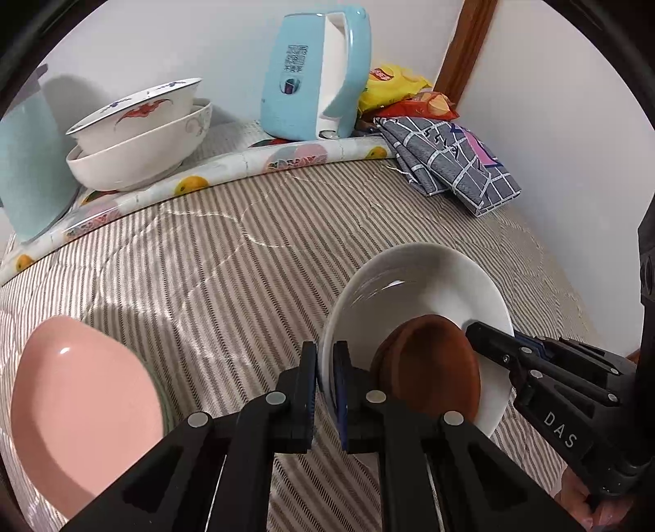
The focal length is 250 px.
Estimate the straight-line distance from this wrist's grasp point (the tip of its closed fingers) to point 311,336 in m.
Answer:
0.046

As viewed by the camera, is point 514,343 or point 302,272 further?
point 302,272

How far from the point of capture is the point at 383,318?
0.450 feet

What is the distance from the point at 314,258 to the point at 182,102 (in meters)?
0.217

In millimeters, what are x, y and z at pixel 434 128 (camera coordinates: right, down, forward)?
(174, -243, 309)

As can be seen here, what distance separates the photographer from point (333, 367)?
0.095 m

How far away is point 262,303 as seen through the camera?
0.597 ft

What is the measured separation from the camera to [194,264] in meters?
0.187

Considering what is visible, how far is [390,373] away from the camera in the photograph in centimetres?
10.2

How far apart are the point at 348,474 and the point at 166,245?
0.755ft

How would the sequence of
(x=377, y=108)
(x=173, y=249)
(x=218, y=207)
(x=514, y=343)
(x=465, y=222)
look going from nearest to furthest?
(x=514, y=343)
(x=173, y=249)
(x=218, y=207)
(x=465, y=222)
(x=377, y=108)

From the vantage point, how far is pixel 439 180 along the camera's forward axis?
0.299 metres

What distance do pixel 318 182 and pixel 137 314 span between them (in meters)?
0.229

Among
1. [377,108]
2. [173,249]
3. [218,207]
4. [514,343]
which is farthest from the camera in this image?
[377,108]

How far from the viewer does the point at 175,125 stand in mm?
166

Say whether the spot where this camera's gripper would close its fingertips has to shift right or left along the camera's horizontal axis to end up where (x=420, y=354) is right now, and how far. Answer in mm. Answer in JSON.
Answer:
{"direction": "right", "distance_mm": 52}

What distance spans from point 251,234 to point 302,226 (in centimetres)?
4.8

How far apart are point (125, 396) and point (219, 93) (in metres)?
0.416

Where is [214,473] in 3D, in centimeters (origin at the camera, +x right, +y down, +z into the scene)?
(-3.3, 5.7, 5.5)

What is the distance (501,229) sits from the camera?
32.0 centimetres

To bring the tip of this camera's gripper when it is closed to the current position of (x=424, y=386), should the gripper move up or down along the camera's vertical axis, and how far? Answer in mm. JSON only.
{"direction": "down", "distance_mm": 20}

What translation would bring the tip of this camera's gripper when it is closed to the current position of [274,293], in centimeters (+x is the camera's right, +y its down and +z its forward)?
(-3.7, -2.8, 5.8)

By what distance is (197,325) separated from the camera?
163 mm

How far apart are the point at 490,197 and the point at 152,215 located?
1.593 ft

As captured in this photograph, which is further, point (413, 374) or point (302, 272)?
point (302, 272)

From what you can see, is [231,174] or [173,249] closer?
[173,249]

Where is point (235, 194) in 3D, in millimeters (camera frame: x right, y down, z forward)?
(-92, -93, 239)
